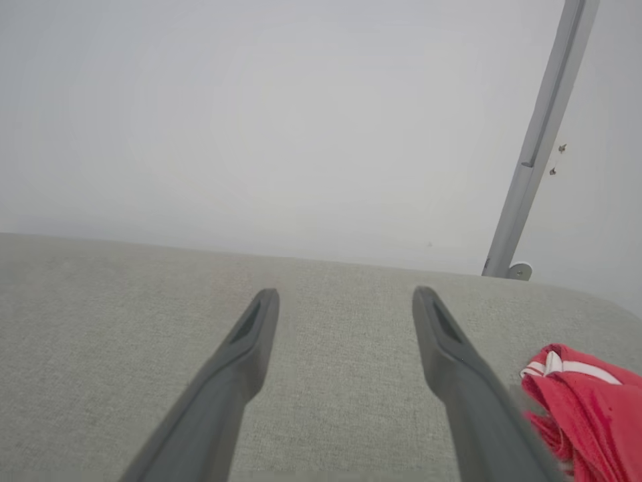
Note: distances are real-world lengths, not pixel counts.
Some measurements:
pixel x=234, y=373 ↔ pixel x=357, y=215 distance: 497 mm.
pixel x=568, y=258 depth value: 577 mm.
pixel x=473, y=316 depth estimate: 334 mm.
range to pixel x=521, y=187: 515 mm.
distance from camera to pixel x=234, y=373: 78 mm.
less depth (pixel x=389, y=317 vs pixel x=357, y=215): Pixel x=389, y=317.
estimated depth of pixel x=542, y=267: 593 mm.
